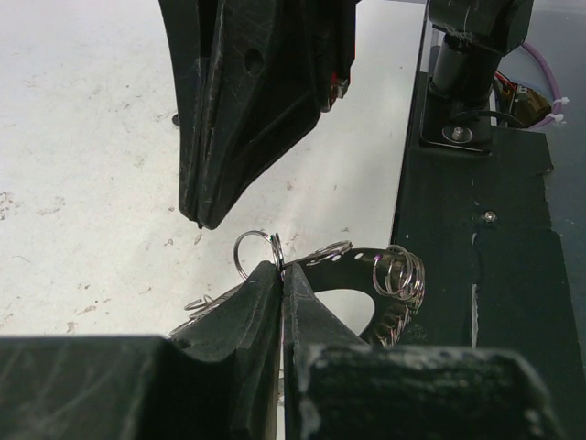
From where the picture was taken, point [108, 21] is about 597 millimetres away.
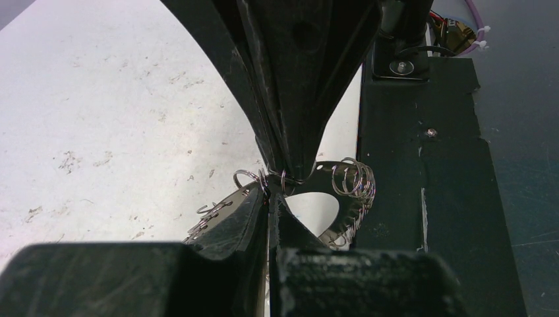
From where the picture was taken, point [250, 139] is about 344 millimetres away.
